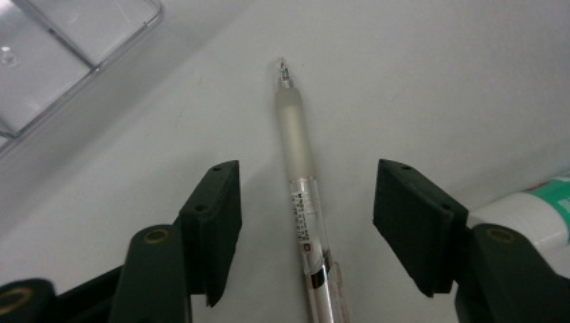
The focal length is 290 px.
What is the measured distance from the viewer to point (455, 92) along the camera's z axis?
14.7cm

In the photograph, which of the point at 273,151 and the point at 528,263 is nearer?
the point at 528,263

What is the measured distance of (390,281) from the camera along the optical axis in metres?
0.127

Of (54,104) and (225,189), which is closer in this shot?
(225,189)

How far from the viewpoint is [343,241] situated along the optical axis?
0.128 m

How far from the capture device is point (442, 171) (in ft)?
0.455

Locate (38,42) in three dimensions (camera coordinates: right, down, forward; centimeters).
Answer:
(-11.0, -5.3, 13.0)

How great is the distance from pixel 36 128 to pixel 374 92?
15.2 centimetres

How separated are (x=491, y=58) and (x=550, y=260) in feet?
0.329

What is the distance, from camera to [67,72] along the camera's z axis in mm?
127

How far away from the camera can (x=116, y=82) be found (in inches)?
5.14

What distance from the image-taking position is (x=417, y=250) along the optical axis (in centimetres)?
7.7

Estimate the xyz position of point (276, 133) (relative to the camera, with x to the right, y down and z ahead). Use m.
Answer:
(-0.004, -0.013, 0.134)

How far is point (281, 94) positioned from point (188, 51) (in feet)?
0.159

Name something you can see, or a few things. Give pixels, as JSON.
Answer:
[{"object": "clear pen", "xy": [300, 176]}]

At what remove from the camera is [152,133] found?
12.8cm

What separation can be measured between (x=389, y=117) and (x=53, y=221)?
154 mm

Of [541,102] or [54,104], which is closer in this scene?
[54,104]
